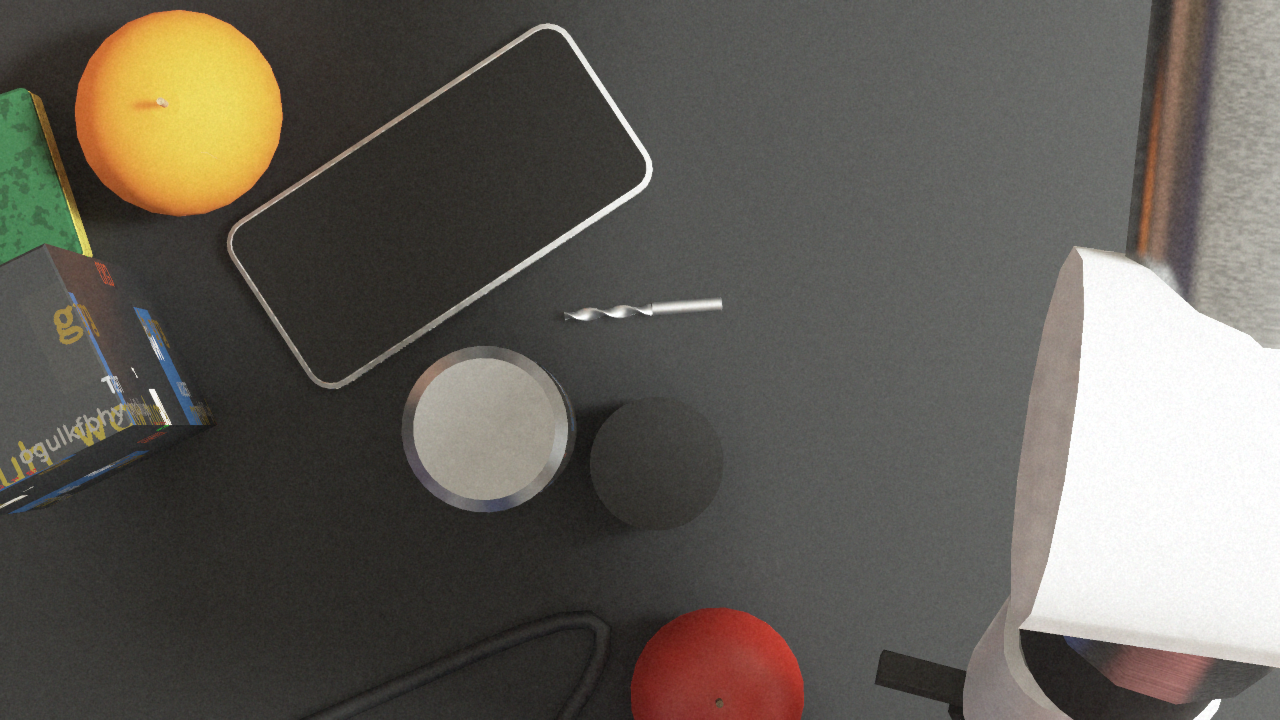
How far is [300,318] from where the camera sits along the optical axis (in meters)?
1.135

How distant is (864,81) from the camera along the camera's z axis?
1.145 m

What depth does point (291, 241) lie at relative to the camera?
113.6cm

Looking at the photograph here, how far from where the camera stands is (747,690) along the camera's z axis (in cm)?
108.6

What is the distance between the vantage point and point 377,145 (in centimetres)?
113.7

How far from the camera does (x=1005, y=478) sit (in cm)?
114.2

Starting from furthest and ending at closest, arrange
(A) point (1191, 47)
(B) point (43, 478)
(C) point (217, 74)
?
(C) point (217, 74) > (B) point (43, 478) > (A) point (1191, 47)

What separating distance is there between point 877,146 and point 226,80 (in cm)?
23.5

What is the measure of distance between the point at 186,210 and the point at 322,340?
7.0 centimetres

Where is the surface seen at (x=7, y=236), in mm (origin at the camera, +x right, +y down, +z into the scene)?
(-222, -43, 1118)

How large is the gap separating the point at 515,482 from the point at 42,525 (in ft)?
0.726

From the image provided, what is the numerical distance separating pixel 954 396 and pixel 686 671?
145 millimetres

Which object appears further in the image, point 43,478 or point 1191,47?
point 43,478

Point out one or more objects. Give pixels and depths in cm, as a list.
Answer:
- can [488, 428]: 100.9 cm

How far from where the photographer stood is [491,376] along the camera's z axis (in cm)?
100.9

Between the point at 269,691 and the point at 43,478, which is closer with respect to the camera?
the point at 43,478

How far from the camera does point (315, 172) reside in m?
1.137

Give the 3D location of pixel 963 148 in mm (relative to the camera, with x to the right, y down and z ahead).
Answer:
(116, -76, 1144)
